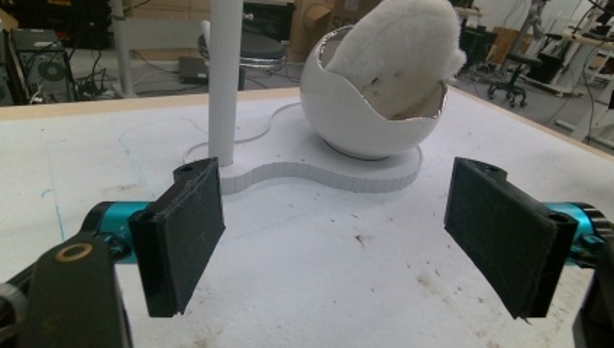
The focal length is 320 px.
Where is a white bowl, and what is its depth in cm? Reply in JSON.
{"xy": [365, 135], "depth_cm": 26.7}
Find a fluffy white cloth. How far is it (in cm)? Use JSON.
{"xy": [400, 54], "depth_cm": 25.4}
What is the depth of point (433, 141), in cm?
41.6
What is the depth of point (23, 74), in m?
1.232
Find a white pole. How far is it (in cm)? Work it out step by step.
Position in the image: (225, 79)
Edges: (210, 82), (236, 83)
Apparent size = sqrt((236 - 210)^2 + (83 - 82)^2) = 26 px
Physical size: about 1.8 cm
Distance = focal length * physical size / apparent size = 320 * 1.8 / 26 = 22.2 cm
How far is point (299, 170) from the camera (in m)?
0.284
